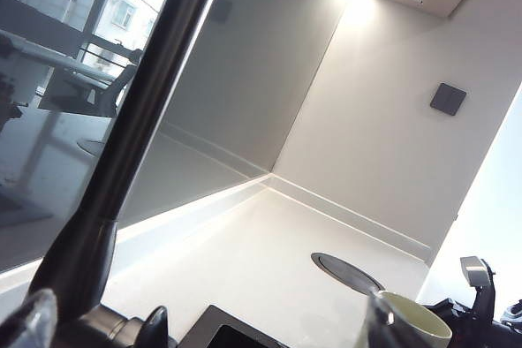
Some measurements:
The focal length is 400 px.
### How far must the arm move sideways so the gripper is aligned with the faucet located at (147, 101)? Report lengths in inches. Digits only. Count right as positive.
-1.8

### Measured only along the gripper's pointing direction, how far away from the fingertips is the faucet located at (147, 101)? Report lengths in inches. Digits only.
5.4

